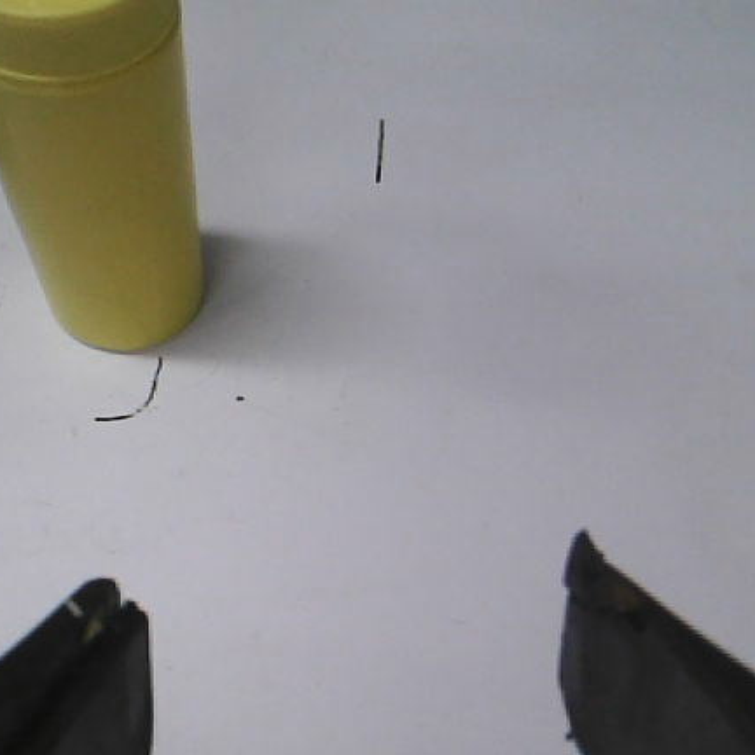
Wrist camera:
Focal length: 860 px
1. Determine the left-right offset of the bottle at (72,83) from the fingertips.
Left by 0.071 meters
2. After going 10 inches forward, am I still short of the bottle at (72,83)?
No
